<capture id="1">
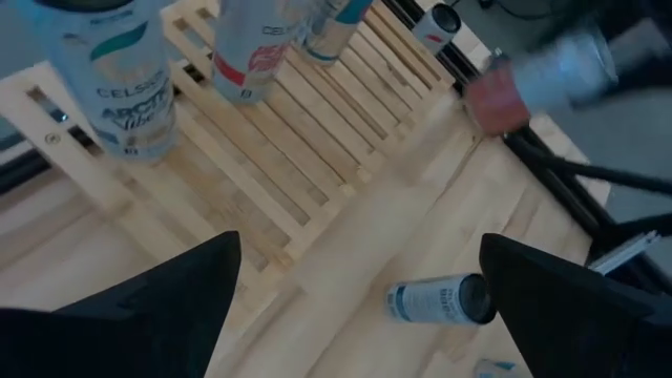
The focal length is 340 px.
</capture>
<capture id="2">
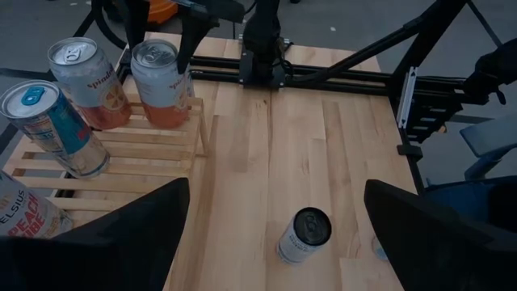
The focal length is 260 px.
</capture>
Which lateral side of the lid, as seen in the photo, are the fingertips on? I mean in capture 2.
right
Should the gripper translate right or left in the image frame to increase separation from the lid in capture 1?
left
